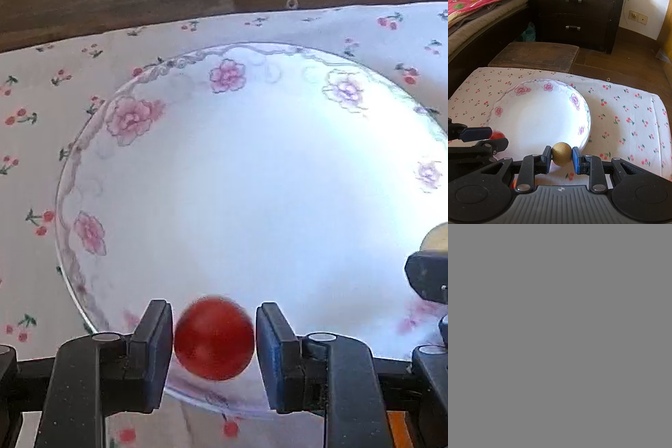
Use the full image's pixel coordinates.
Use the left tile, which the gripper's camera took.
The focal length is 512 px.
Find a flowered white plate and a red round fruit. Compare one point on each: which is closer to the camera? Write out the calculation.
Flowered white plate: at (267, 173), depth ~ 25.4 cm
Red round fruit: at (214, 348), depth ~ 14.1 cm
Comparison: 14.1 < 25.4
Closer: red round fruit
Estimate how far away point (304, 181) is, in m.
0.251
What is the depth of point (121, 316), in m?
0.195
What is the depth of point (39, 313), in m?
0.220
